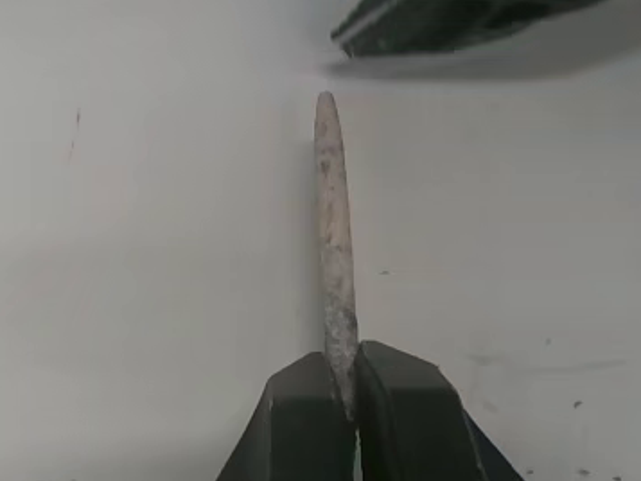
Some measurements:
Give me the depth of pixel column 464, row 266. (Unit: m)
~0.111 meters.
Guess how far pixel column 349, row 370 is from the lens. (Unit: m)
~0.088 meters.
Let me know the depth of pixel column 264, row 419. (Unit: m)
~0.074 meters.
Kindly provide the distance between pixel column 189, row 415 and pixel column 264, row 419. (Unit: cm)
~3.2 centimeters.
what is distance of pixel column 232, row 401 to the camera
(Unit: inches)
~4.0 inches.
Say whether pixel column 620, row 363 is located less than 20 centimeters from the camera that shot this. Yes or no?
Yes.
